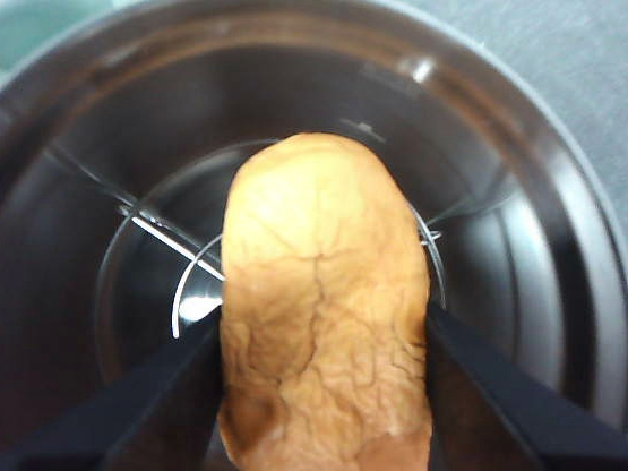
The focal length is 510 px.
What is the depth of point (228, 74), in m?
0.124
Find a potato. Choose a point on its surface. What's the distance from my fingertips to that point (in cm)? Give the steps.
Where the fingertips would meet: pixel (325, 320), depth ≈ 12.3 cm
Potato: pixel (324, 323), depth ≈ 10.0 cm
Ahead = object depth − fingertip depth = 10.0 − 12.3 = -2.3 cm
Right of the fingertips ≈ 0.0 cm
Down from the fingertips ≈ -0.5 cm
Straight-line distance = √(ahead² + right² + down²) = √((-2.3)² + 0.0² + (-0.5)²) = 2.4 cm
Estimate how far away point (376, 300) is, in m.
0.103
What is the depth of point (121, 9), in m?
0.105
